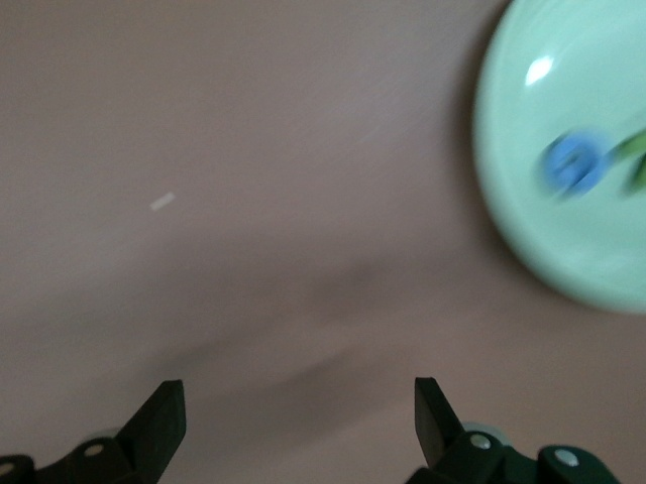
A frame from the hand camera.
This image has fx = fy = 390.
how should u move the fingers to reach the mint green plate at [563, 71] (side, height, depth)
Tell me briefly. Looks like 13.7 cm right, 14.5 cm up and 5.6 cm forward.
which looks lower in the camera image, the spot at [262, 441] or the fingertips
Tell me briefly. The spot at [262, 441] is lower in the camera image.
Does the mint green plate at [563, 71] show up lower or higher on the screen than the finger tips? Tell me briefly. The mint green plate at [563, 71] is higher in the picture.
